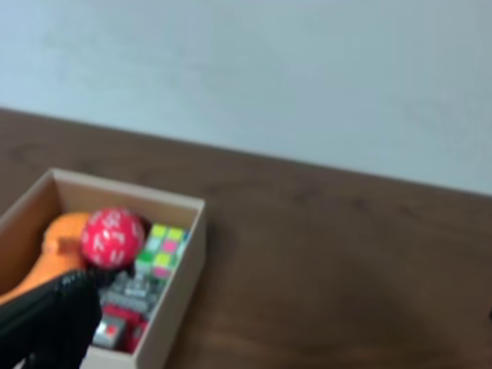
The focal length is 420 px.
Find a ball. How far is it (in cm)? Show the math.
Position in the image: (112, 231)
Edge pixels: (81, 238), (143, 238)
Apparent span = 143 - 81 = 62 px
Real span ≈ 6.1 cm
Distance = focal length × real span / apparent span = 420 × 6.1 / 62 = 41.3 cm
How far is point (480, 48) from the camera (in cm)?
57.6
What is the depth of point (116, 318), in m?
0.371
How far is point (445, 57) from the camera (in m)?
0.588
